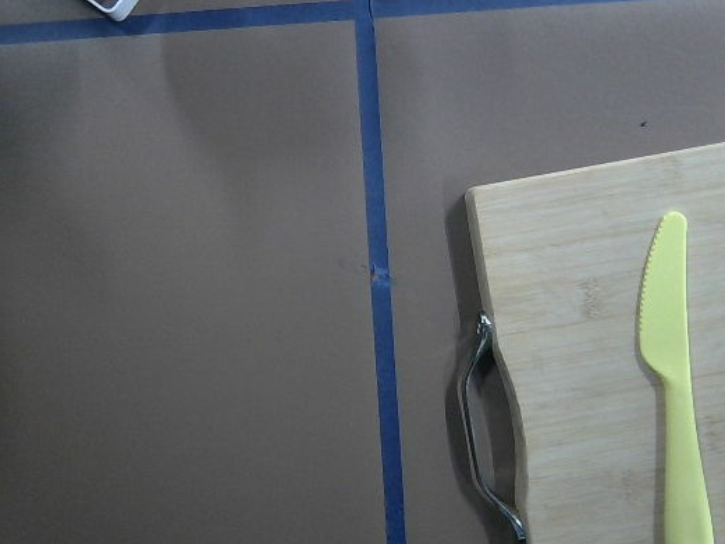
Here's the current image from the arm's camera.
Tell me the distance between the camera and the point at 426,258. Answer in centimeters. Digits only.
32.3
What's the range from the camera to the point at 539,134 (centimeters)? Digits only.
32.4
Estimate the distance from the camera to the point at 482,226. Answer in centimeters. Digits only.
31.2
